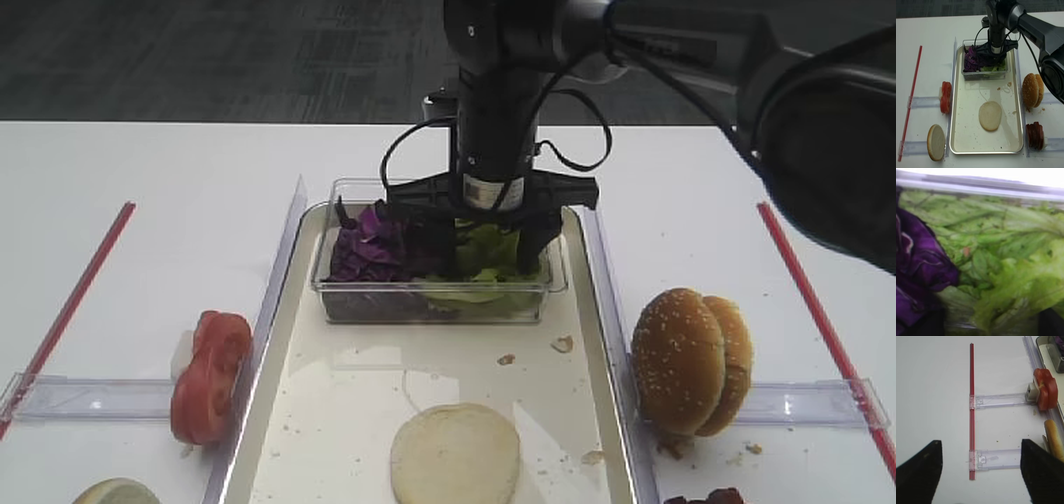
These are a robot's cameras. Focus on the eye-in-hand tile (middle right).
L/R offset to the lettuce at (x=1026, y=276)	Right: 14mm.
